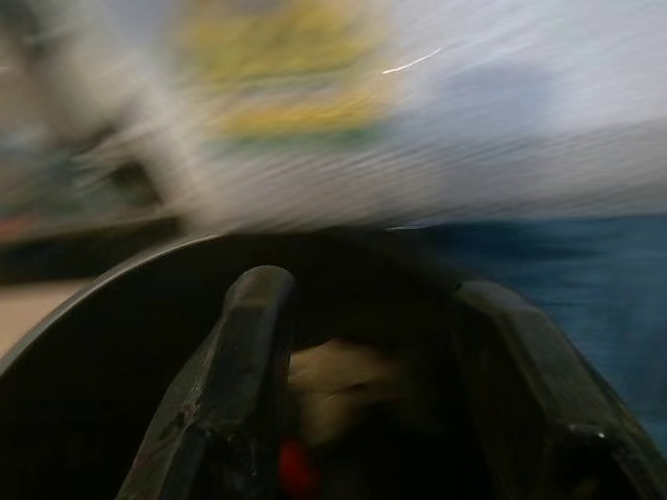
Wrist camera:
- the spot at [178, 18] range from camera (mm): 172
- depth to the spot at [601, 21] (mm): 155
- the spot at [505, 179] depth from viewpoint (mm): 221
- the spot at [271, 215] vs the spot at [222, 128] nearer: spot at [222, 128]
- distance between the spot at [505, 179] and the spot at [459, 136] (mm): 40
